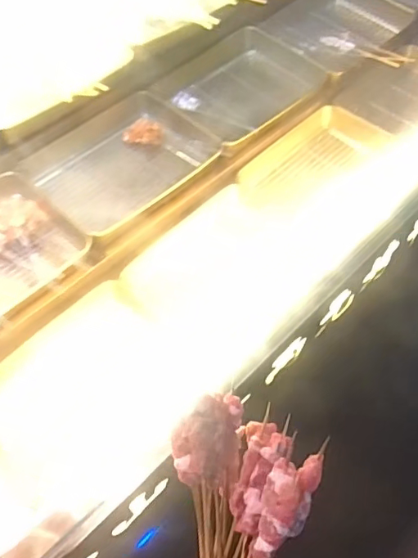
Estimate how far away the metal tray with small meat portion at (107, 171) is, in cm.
112.1
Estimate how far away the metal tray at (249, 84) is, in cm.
127.8
